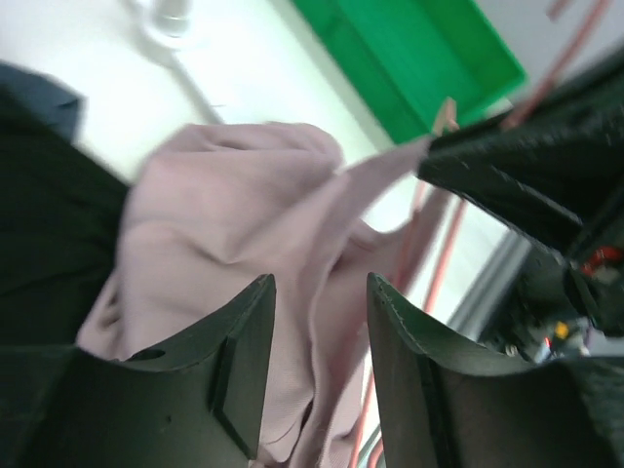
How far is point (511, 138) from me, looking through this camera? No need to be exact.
around 15 cm
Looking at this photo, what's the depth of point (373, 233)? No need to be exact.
around 38 cm
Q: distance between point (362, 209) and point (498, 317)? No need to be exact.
around 25 cm
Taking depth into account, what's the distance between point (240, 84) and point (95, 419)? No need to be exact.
around 40 cm
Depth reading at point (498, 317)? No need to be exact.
around 44 cm
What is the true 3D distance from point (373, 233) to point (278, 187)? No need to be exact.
around 11 cm
